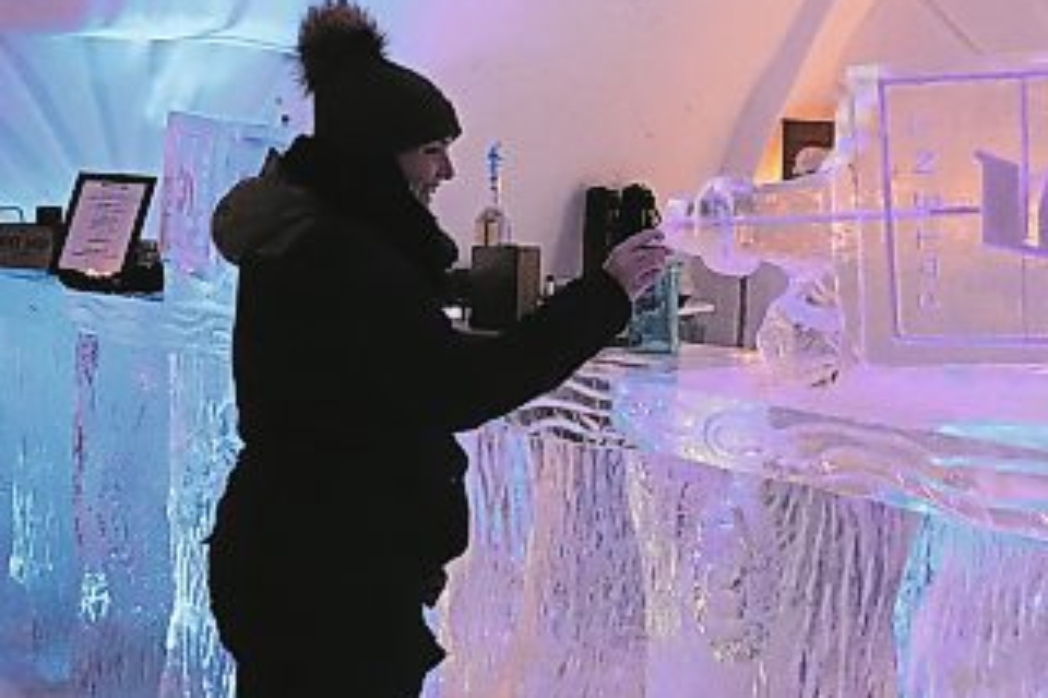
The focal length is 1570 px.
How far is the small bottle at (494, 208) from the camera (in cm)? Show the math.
Edges: (492, 142), (492, 246)
Real size ≈ 29.4 cm
Apparent size = 246 − 142 = 104 px
Distance from the camera = focal length × real size / apparent size = 1570 × 29.4 / 104 = 443.8 cm
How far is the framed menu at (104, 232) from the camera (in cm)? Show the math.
Edges: (119, 173), (93, 279)
Real size ≈ 23.6 cm
Apparent size = √((119 − 93)² + (279 − 173)²) = 109 px
Distance from the camera = focal length × real size / apparent size = 1570 × 23.6 / 109 = 339.9 cm
